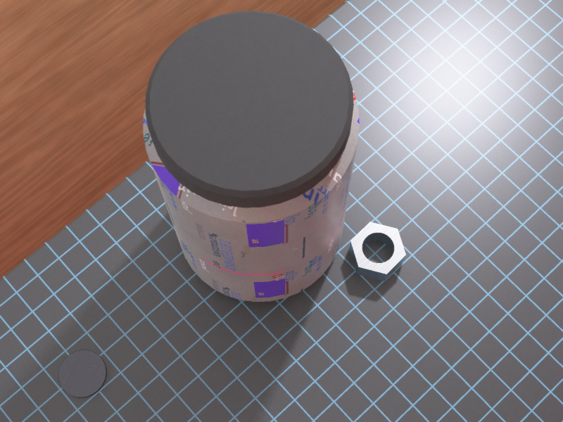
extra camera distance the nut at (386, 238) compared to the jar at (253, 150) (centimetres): 13.5
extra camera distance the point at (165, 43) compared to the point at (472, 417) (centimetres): 45.7
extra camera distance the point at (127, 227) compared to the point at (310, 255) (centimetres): 6.9
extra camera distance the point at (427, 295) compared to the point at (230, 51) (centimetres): 11.8
